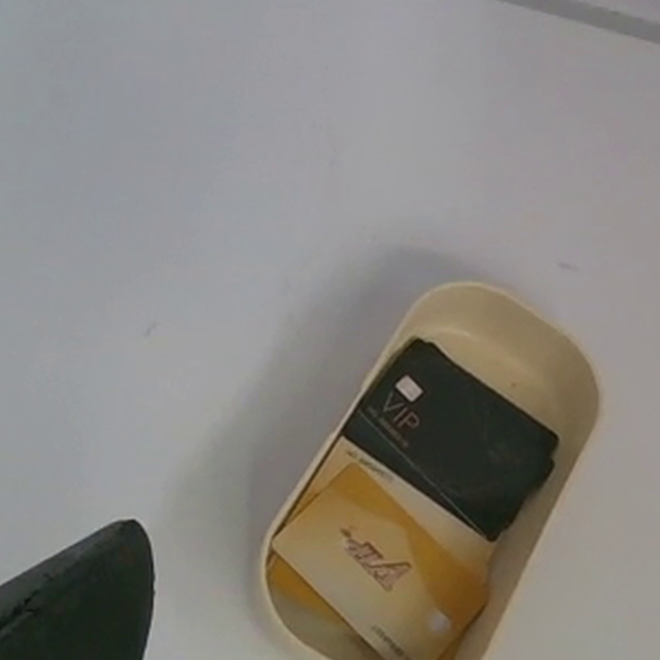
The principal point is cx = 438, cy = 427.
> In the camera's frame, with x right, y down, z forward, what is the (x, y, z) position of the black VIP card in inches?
(0.0, -0.1, 17.4)
